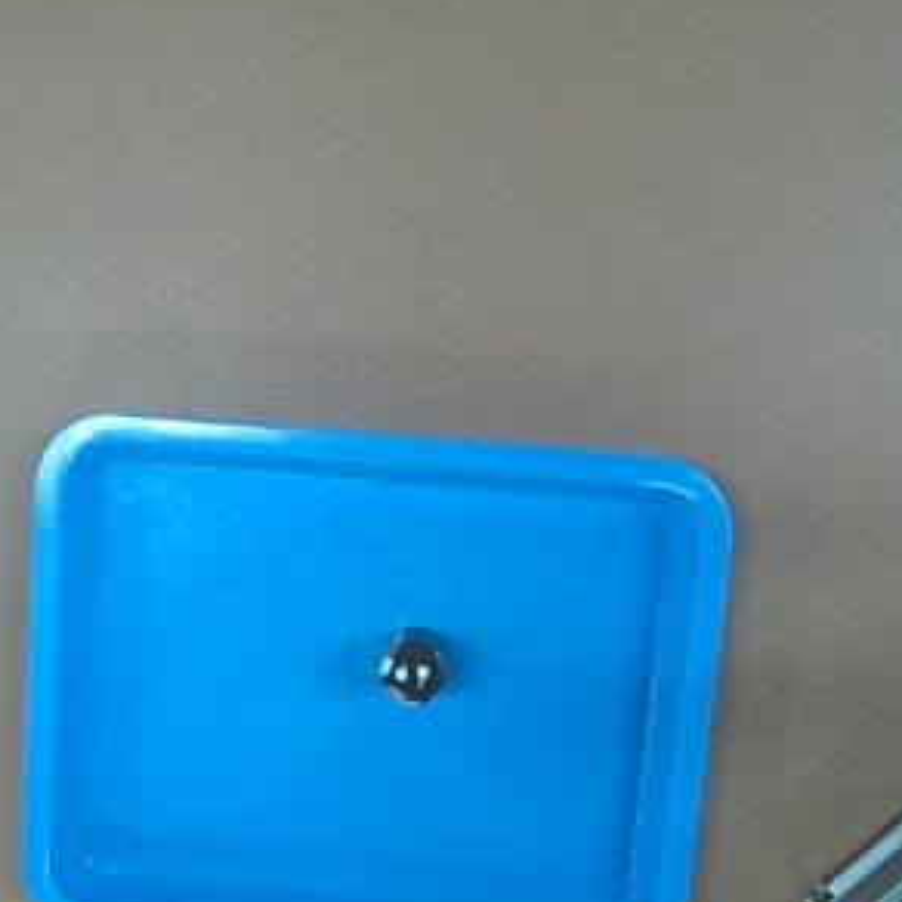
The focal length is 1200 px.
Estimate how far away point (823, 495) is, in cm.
59.3
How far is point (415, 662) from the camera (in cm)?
56.1
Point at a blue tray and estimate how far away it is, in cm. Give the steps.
Location: (112, 857)
Edges: (28, 672), (711, 728)
Size in pixels = √((711 − 28)² + (728 − 672)²) = 685 px
Real size ≈ 33.6 cm
Distance = focal length × real size / size in pixels = 1200 × 33.6 / 685 = 58.9 cm
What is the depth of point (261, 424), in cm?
59.5
